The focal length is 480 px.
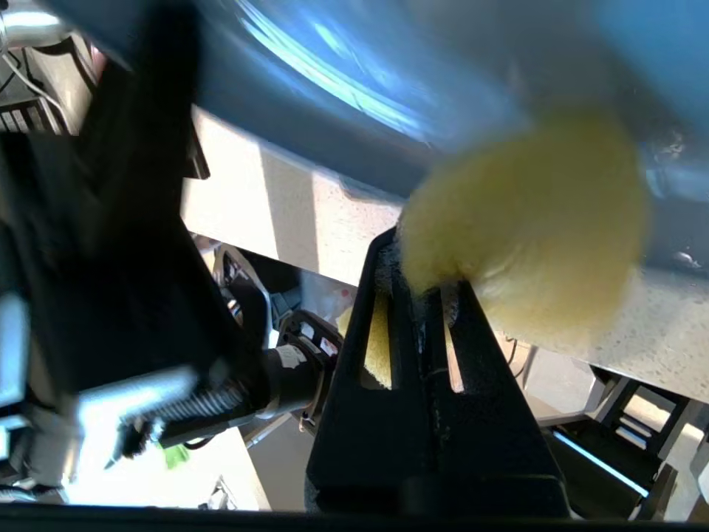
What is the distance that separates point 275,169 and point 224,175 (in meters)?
0.132

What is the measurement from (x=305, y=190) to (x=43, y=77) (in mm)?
978

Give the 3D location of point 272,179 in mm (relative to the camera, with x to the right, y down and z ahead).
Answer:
(-92, -95, 530)

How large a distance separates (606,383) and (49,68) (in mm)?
1411

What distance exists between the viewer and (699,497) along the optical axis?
103.5 cm

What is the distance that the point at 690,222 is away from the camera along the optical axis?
23.4cm

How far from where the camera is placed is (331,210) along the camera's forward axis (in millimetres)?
470

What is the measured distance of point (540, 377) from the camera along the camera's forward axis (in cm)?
119.8

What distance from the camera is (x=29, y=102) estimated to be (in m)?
1.101

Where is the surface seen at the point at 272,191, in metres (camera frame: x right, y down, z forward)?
(-0.094, -0.084, 0.542)

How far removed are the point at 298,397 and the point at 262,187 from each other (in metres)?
0.267

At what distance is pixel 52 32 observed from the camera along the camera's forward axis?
708 millimetres

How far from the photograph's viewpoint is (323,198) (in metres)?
0.472

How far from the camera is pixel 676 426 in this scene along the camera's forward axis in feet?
2.690

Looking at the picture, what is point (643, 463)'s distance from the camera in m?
0.758

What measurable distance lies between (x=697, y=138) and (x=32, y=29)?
0.835 metres

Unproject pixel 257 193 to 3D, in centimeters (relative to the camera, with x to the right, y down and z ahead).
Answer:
(-11.6, -8.7, 57.1)
